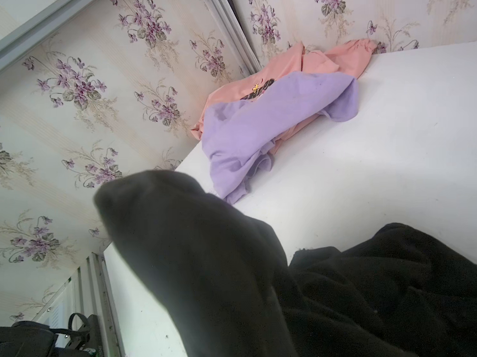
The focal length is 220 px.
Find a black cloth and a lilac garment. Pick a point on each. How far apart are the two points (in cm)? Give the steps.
Black cloth: pixel (389, 303), depth ≈ 17.3 cm
Lilac garment: pixel (243, 125), depth ≈ 39.6 cm
Offset in the image plane ≈ 22.1 cm
Depth offset = 39.6 − 17.3 = 22.3 cm
Straight-line distance = √(offset in the image plane² + depth offset²) = √(22.1² + 22.3²) = 31.4 cm
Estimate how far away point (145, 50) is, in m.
0.577
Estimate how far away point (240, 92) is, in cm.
64.2
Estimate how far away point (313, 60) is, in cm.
46.0
